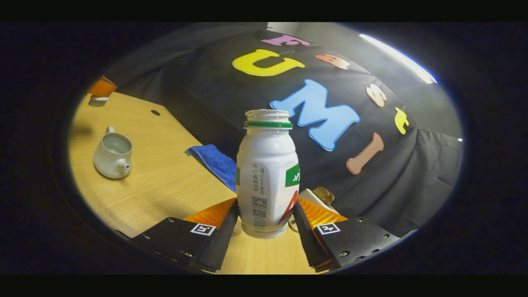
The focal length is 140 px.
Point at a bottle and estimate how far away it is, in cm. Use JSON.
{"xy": [268, 173], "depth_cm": 9.7}
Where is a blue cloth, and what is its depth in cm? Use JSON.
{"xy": [219, 163], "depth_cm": 40.8}
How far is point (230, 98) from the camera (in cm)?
53.1
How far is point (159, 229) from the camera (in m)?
0.060
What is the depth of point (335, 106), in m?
0.492
